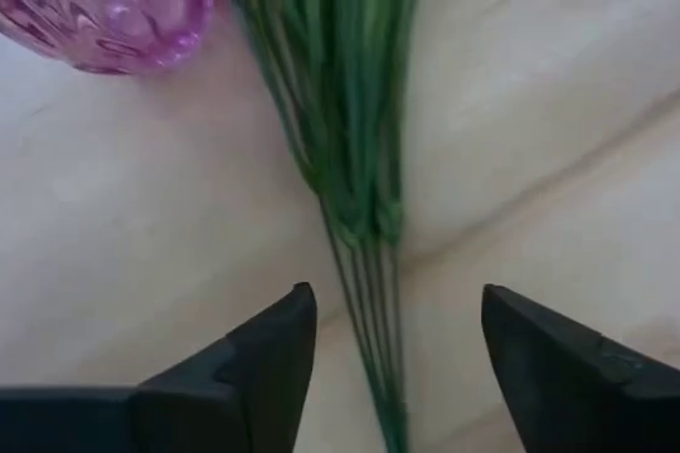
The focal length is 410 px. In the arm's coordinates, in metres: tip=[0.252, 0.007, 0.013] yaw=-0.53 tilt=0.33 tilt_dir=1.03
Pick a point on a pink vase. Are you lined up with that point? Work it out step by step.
Pink vase: at (107, 29)
Going straight down, the gripper lands at: (396, 290)
Error right in the picture ≈ -0.076 m
Error up in the picture ≈ 0.072 m
Picture right, in the arm's axes = (cos(yaw), sin(yaw)) = (cos(-0.53), sin(-0.53)) = (0.863, -0.506)
Picture up, in the arm's axes = (-sin(yaw), cos(yaw)) = (0.506, 0.863)
Move = error right * picture right + error up * picture up = -0.076 * (0.863, -0.506) + 0.072 * (0.506, 0.863) = (-0.029, 0.101) m
Goal = tip + move = (0.252, 0.007) + (-0.029, 0.101) = (0.223, 0.108) m
Length of the move = sqrt((-0.029)^2 + 0.101^2) = 0.105 m
Lined up (within 0.02 m)? 0.105 >= 0.02, so no
